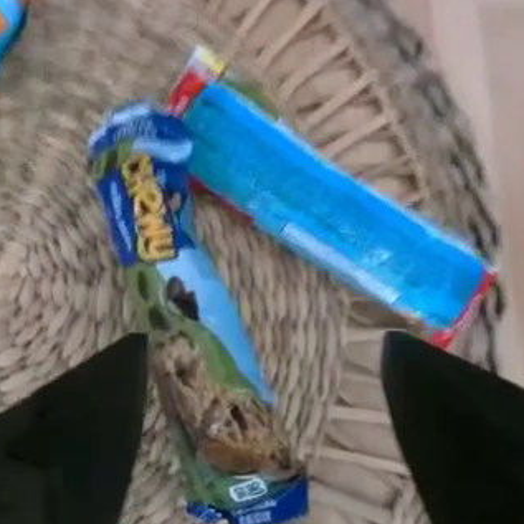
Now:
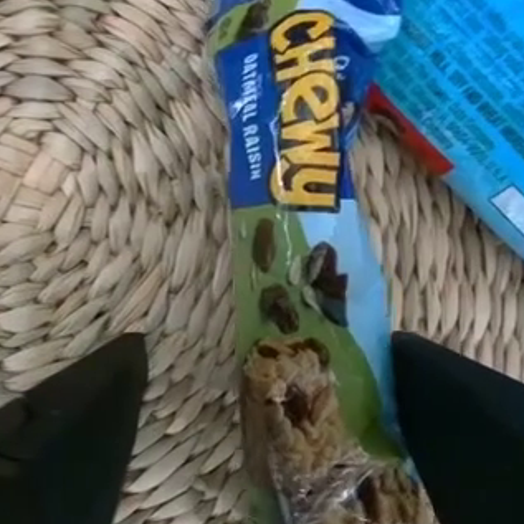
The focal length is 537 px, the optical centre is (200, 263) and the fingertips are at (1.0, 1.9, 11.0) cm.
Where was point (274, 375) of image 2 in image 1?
[166, 358]
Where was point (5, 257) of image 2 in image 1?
out of view
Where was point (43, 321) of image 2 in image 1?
[20, 357]
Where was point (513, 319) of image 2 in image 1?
[325, 302]
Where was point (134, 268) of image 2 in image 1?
[72, 314]
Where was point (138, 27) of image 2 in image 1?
[50, 168]
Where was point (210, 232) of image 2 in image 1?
[116, 282]
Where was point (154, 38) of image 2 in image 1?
[61, 173]
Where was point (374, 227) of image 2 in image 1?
[221, 260]
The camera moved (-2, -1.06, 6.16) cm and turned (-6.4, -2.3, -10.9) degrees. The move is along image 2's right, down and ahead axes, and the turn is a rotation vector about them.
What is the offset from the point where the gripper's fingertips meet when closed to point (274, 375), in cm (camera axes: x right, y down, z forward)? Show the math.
Match in image 1: (166, 358)
Lens distortion: small
Corrected for the turn = (166, 358) rotated by (6.4, 2.3, 10.9) degrees = (176, 291)
Parallax in x = 176 - 274 = -98 px
Pixels from centre = 176 - 200 = -24 px
Depth = (focal length * move right - pixels from centre * move ahead) / parallax = (537 * (-2) - (-24) * 6.16) / (-98) = (-1074 - (-147.84)) / (-98) = -926.16 / (-98) = 9.5 cm
Right of the camera = (x - centre x) * depth / focal length = (274 - 200) * 9.5 / 537 = 1.3 cm
Down from the camera = (y - centre y) * depth / focal length = (375 - 263) * 9.5 / 537 = 2.0 cm
From the fingertips = (right, down, depth) - fingertips = (1.3, 2.0, 9.5) - (1.0, 1.9, 11.0) = (0.3, 0.1, -1.5) cm
Between the fingers? yes
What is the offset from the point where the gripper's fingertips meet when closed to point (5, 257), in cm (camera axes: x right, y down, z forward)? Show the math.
Match in image 1: out of view, so can't triangulate
Estimated depth ≈ 9.6 cm
Right of the camera = (x - centre x) * depth / focal length = (5 - 200) * 9.6 / 537 = -3.5 cm
Down from the camera = (y - centre y) * depth / focal length = (257 - 263) * 9.6 / 537 = -0.1 cm
From the fingertips = (right, down, depth) - fingertips = (-3.5, -0.1, 9.6) - (1.0, 1.9, 11.0) = (-4.5, -2.0, -1.4) cm
Between the fingers? no
